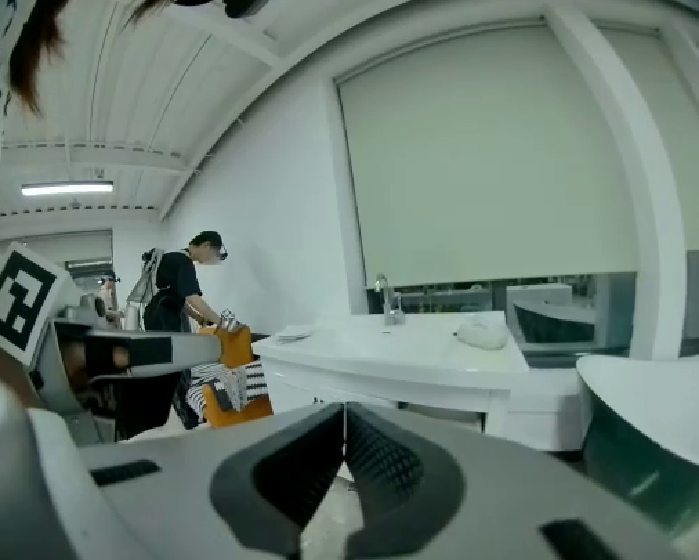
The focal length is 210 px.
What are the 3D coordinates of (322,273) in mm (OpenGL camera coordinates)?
(-163, 42, -1248)

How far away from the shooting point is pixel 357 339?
966mm

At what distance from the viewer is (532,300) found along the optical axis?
4.735 feet

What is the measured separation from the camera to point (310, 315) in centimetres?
133.5

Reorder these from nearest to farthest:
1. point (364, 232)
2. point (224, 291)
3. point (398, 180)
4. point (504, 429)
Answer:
point (504, 429) < point (398, 180) < point (364, 232) < point (224, 291)

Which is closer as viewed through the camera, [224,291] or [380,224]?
[380,224]

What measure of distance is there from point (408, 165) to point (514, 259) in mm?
754

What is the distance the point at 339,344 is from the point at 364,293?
1.452 feet

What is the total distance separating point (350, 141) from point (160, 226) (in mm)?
4029

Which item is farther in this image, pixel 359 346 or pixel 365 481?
pixel 359 346

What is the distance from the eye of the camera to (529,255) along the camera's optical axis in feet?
2.67

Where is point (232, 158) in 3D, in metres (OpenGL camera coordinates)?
(-1.126, 1.200, -1.725)

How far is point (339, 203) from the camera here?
1166 millimetres

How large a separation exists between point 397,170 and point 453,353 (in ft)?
3.34

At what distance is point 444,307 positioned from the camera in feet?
5.30

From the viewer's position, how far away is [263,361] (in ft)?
2.88

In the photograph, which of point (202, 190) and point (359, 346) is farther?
point (202, 190)

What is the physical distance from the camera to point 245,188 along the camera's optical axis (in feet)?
5.33

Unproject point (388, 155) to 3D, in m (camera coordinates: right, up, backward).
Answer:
(0.234, 0.746, -1.141)

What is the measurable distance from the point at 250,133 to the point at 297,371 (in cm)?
197.6

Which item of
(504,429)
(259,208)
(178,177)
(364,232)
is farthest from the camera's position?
(178,177)

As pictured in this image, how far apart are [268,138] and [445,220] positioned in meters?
1.46

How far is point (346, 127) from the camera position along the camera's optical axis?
49.92 inches
